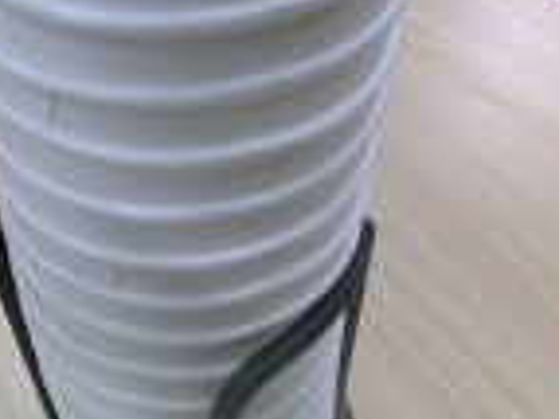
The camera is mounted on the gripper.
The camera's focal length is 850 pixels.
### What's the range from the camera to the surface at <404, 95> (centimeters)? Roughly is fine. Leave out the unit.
44

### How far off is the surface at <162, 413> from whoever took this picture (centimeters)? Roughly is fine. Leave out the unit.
20

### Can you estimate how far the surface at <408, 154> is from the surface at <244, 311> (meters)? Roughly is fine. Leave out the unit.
0.25

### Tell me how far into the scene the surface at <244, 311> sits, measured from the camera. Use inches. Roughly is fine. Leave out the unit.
7

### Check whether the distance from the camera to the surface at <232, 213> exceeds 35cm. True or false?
false

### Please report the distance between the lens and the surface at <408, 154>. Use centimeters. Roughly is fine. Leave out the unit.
41

